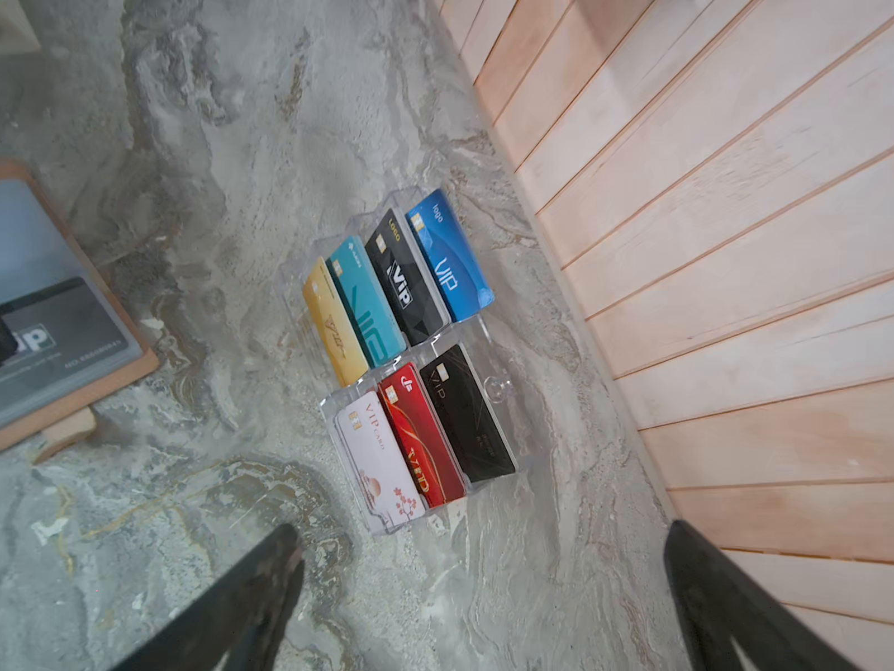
How far would my fingertips travel in a straight line to get to the dark red card at 427,453? (in centimetres) Tell me briefly.
My estimate: 16.7 cm.
Estimate the straight-line distance from the gripper tips to the black Vip card at 468,420. (in centimetres) Tell me briefly.
Something like 16.6 cm.
